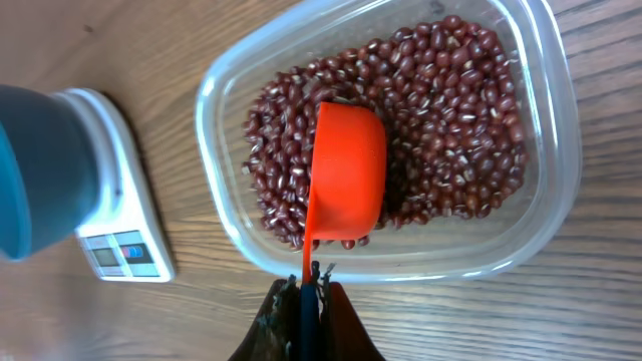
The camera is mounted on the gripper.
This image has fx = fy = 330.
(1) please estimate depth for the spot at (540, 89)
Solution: The spot at (540, 89) sits about 15.0 cm away.
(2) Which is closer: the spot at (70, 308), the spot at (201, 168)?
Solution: The spot at (201, 168), by the look of it.
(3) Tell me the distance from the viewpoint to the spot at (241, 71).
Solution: Roughly 15.9 cm.
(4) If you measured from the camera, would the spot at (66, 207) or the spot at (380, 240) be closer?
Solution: The spot at (380, 240), it seems.
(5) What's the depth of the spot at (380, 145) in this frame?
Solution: Somewhere near 13.4 cm.
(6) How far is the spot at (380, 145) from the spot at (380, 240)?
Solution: roughly 9.6 cm
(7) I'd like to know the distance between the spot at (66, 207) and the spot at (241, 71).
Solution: About 23.8 cm.
